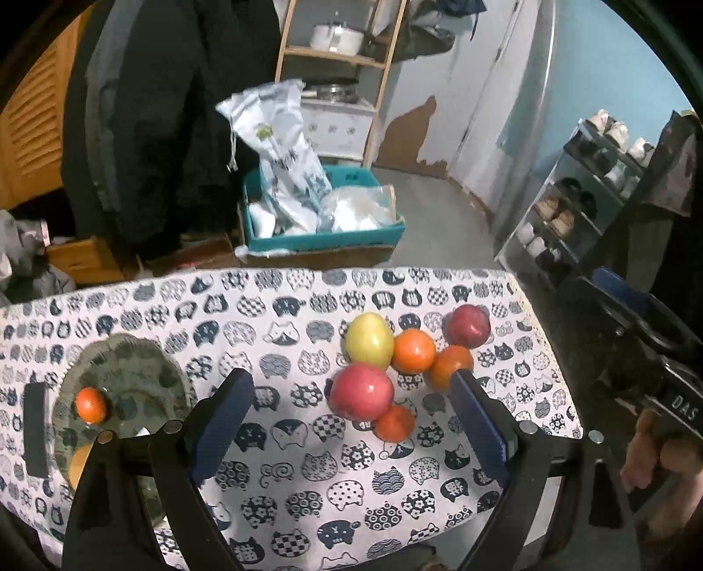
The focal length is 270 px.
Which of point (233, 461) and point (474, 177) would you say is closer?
point (233, 461)

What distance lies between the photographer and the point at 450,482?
0.264m

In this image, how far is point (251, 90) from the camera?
1.224ft

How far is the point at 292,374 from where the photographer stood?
32.8 cm

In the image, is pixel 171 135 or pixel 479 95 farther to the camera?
pixel 479 95

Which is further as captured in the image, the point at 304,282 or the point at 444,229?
the point at 444,229

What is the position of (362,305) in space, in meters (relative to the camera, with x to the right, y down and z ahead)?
(0.020, 0.014, 0.421)

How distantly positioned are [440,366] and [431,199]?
1.415m

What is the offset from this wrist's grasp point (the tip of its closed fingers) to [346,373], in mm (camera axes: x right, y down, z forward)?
(-3, 50, 161)

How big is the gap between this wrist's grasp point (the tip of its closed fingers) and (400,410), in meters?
0.205

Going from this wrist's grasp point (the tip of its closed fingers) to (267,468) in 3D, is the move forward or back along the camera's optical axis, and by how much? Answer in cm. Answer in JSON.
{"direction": "forward", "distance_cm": 10.8}

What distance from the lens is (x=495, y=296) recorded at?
495mm

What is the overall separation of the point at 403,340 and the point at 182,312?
0.311 metres

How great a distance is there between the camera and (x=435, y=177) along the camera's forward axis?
176.8 cm

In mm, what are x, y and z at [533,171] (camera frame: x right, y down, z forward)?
(1016, -689, 1120)

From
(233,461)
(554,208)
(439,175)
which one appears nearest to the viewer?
(233,461)

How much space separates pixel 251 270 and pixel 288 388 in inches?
7.37

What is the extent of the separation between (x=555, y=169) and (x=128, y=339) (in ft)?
4.767

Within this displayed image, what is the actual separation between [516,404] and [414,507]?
252 mm

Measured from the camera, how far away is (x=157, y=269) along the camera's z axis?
2.308 feet

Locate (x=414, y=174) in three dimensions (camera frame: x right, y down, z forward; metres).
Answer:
(0.457, -0.856, 1.713)

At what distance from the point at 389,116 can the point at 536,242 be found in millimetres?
1095

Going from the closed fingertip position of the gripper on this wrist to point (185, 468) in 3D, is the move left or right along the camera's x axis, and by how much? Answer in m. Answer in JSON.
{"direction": "left", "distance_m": 0.045}

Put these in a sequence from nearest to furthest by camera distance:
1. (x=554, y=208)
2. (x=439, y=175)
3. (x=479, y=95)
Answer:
(x=554, y=208) < (x=479, y=95) < (x=439, y=175)

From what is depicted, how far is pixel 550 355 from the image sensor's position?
0.422m

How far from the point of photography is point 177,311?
0.331m

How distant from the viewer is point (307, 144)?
0.584 m
